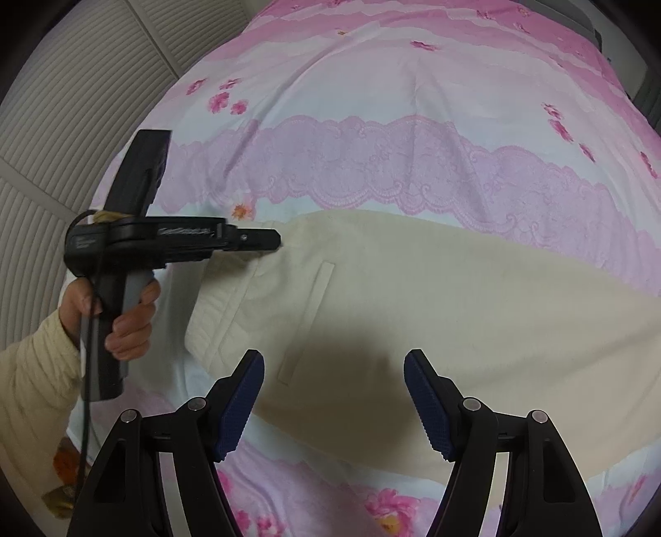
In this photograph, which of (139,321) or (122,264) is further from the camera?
(139,321)

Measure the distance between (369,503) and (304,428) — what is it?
0.100 metres

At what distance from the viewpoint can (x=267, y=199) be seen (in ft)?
0.870

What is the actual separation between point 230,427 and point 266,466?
17.7 centimetres

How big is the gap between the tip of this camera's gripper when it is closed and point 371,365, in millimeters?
69

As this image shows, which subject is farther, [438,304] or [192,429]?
[438,304]

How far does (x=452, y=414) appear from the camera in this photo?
7.1cm

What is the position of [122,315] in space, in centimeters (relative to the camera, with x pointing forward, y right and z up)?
(12.7, -14.3, -2.0)

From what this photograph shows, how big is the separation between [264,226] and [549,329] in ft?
0.964

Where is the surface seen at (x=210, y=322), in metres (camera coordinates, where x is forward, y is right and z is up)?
(0.218, -0.116, -0.035)

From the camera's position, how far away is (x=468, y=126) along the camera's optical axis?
219mm

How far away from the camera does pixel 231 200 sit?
280 mm

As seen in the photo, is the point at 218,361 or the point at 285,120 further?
the point at 285,120

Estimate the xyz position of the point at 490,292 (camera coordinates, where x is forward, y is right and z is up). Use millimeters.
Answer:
(191, 136, -6)

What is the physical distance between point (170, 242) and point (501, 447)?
18.6 cm

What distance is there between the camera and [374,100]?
9.89 inches

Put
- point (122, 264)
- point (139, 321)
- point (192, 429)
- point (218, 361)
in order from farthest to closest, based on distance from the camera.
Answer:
point (218, 361) → point (139, 321) → point (122, 264) → point (192, 429)

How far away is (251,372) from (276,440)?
144mm

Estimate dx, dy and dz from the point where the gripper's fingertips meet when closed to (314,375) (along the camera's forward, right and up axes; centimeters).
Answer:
(6.1, -1.6, -3.3)

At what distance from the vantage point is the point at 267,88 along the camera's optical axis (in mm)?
302

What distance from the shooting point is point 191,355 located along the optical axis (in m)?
0.246

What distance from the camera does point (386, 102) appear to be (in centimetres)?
24.7

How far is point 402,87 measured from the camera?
245 mm

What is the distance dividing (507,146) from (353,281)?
236mm

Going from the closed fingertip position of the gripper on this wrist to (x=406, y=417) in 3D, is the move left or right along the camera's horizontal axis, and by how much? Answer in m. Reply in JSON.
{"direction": "right", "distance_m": 0.056}

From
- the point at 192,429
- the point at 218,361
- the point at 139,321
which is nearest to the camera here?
the point at 192,429

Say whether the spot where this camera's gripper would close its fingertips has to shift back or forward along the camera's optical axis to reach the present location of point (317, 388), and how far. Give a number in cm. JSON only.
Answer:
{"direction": "forward", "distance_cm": 5.8}
